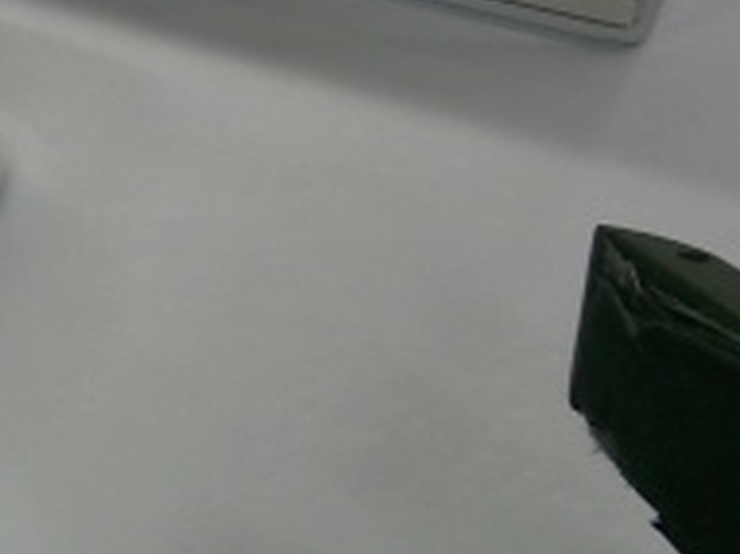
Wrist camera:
The camera sees the point at (238, 71) at a depth of 0.241 meters.
The z-distance from the camera to the point at (393, 122) is 0.230 meters.
The range from the camera to the point at (532, 246) is 0.208 meters.
The point at (94, 91) has a depth from the camera of 0.237 meters.
The direct distance between the point at (94, 91) and the point at (532, 246) works out to 0.130 meters.
The point at (548, 211) lies at roughly 0.213 meters from the camera.
The camera is separated from the point at (164, 319) by 0.196 meters.
